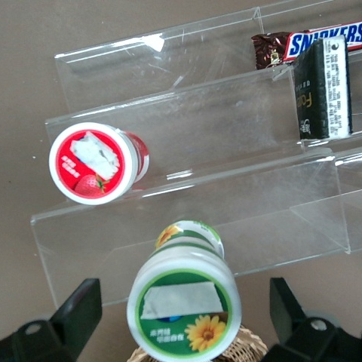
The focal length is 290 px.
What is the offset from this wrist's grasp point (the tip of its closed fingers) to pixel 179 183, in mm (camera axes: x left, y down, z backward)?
(4, -52, -62)

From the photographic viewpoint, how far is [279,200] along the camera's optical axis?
21.3cm

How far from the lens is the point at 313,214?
0.21 m

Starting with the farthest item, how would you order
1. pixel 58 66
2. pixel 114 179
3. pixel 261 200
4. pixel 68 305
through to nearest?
pixel 58 66 → pixel 261 200 → pixel 114 179 → pixel 68 305

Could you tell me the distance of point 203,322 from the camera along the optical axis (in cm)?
13.3

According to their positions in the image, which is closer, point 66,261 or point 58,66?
point 66,261

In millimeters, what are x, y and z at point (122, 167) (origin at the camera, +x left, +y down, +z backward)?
(38, -9, -192)

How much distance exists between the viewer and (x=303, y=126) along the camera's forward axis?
241mm

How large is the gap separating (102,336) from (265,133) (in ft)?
1.10

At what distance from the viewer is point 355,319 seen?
370 mm

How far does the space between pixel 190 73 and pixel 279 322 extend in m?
0.30

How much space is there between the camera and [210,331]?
0.437ft

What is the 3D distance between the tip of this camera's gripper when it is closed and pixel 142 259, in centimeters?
7.4

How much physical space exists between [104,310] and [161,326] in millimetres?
289

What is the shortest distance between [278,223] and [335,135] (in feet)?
0.26

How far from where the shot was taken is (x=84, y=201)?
0.20 metres

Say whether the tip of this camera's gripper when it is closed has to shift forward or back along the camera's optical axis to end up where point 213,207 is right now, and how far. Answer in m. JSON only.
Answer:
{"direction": "forward", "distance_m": 0.061}

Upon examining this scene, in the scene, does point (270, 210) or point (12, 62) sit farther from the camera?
point (12, 62)

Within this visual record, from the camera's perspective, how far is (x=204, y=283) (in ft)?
0.43

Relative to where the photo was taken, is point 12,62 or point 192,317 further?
point 12,62

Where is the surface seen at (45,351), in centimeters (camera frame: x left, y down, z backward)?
(3.9, 4.9, -8.6)

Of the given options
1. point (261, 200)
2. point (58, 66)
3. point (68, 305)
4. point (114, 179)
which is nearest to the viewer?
point (68, 305)

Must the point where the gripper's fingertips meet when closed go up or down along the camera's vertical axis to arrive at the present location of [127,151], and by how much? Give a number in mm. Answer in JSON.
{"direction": "up", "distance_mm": 72}

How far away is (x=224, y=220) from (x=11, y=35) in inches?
13.31

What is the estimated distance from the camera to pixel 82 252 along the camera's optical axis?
222 mm

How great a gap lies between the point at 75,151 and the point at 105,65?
204mm

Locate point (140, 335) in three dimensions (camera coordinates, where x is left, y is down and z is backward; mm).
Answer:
(19, 72, -136)
